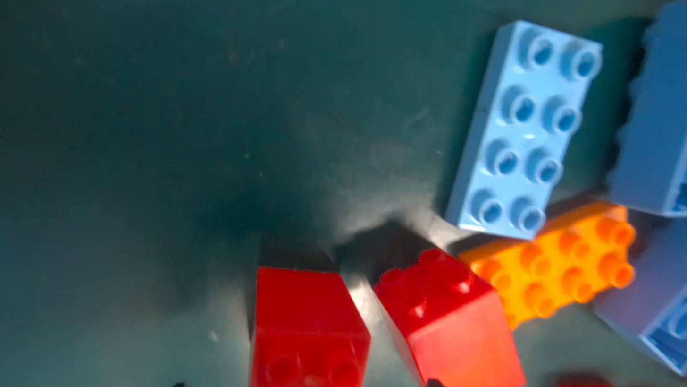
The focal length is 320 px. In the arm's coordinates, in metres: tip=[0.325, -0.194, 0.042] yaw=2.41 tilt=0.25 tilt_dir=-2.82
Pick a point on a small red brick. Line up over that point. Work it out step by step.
Small red brick: pixel (306, 342)
Spot straight below the gripper: (306, 382)
Offset right in the image ≈ 0.000 m
Offset up in the image ≈ 0.017 m
Image right, in the arm's axes = (cos(yaw), sin(yaw)) = (cos(2.41), sin(2.41)) = (-0.744, 0.668)
Image up, in the arm's axes = (-sin(yaw), cos(yaw)) = (-0.668, -0.744)
Move = offset right * image right + offset up * image up = 0.000 * (-0.744, 0.668) + 0.017 * (-0.668, -0.744) = (-0.011, -0.013) m
Target = tip + move = (0.325, -0.194) + (-0.011, -0.013) = (0.314, -0.207) m
Distance to move = sqrt((-0.011)^2 + (-0.013)^2) = 0.017 m
Lined up already (within 0.02 m)? 0.017 < 0.02, so yes
